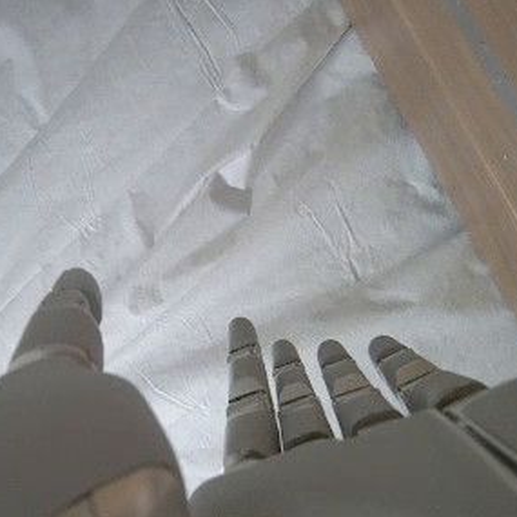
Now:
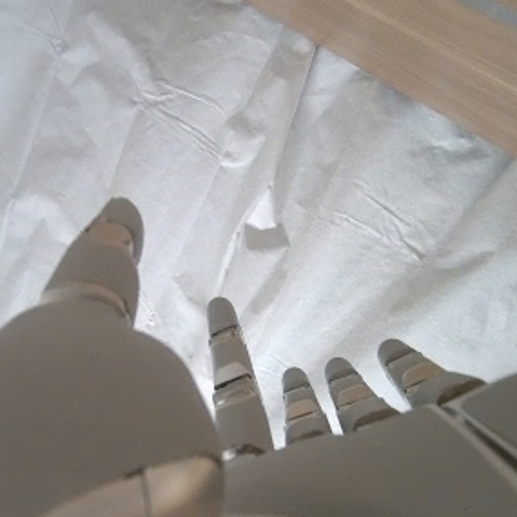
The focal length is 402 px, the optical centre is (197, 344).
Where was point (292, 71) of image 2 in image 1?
[318, 39]
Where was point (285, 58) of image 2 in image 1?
[316, 21]
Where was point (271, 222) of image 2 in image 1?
[241, 182]
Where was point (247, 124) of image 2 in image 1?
[256, 69]
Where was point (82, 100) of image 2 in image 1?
out of view
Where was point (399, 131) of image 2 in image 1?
[386, 154]
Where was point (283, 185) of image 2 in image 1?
[266, 152]
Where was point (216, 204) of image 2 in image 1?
[197, 138]
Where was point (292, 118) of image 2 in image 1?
[299, 88]
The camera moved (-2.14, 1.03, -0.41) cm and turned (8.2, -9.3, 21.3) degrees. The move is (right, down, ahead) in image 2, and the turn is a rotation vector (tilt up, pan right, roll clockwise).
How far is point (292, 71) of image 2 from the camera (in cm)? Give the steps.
In image 1: (318, 39)
Lens distortion: small, but non-square pixels can throw off triangulation
Estimated depth ≈ 60.1 cm
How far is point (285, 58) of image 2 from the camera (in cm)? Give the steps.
In image 1: (316, 21)
Lens distortion: small, but non-square pixels can throw off triangulation
Estimated depth ≈ 60.4 cm
